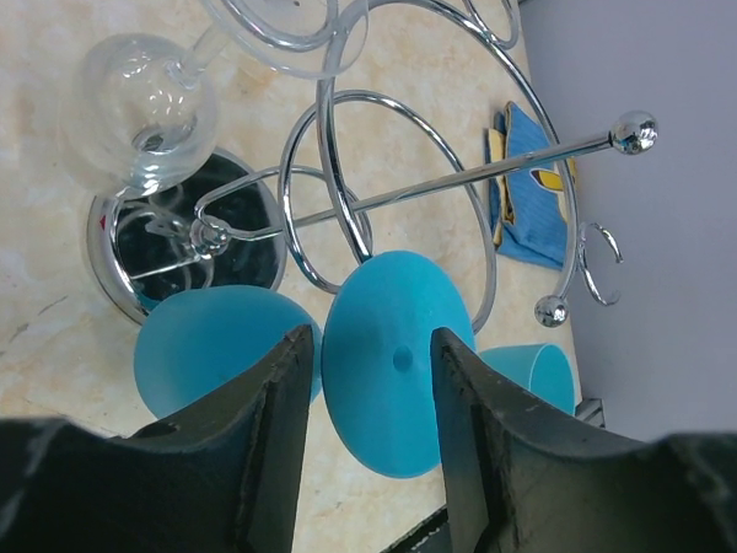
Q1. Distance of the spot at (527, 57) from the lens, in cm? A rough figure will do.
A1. 80 centimetres

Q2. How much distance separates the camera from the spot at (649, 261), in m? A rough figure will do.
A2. 0.75 metres

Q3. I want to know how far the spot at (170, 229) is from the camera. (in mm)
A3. 336 millimetres

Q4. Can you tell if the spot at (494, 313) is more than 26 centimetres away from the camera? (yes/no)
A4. yes

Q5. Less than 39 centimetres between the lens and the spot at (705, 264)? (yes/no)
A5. no

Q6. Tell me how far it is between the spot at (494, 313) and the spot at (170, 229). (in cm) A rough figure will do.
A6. 44 centimetres

